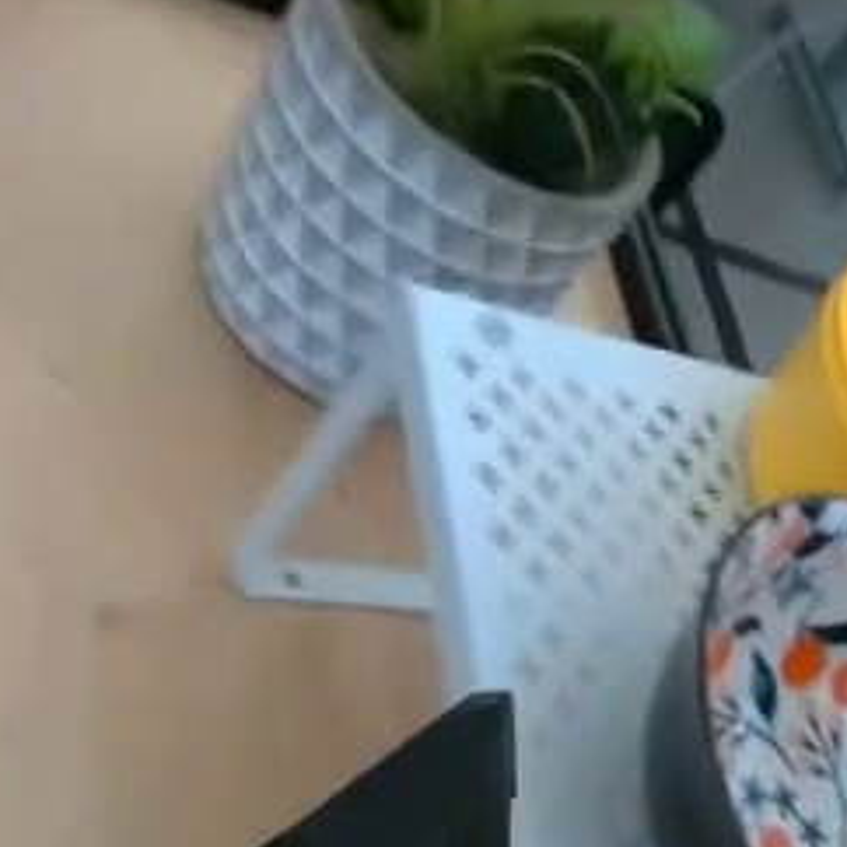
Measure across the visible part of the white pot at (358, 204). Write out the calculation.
Physical span: about 11.5 cm
Edges: (246, 123), (542, 310)
Apparent span = sqrt((542 - 246)^2 + (310 - 123)^2) = 350 px
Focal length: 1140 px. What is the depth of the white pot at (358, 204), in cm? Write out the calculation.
Depth = focal length * physical span / apparent span = 1140 * 11.5 / 350 = 37.5 cm
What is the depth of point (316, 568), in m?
0.383
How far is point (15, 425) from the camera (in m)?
0.348
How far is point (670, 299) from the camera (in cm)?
56.7
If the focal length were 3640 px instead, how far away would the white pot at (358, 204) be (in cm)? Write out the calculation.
Depth = focal length * physical span / apparent span = 3640 * 11.5 / 350 = 119.6 cm
